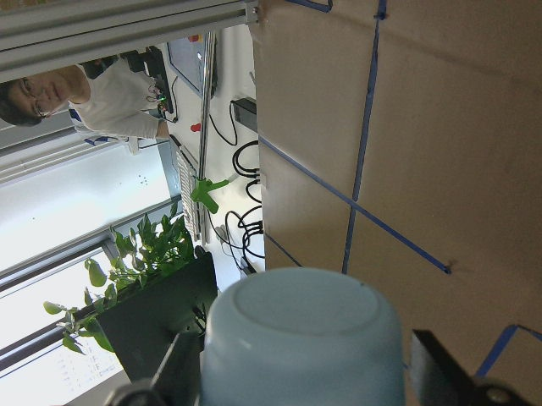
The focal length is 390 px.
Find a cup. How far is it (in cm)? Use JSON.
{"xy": [304, 347], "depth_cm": 10.2}
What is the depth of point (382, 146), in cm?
47.5
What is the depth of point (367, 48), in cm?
43.3
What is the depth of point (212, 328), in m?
0.12
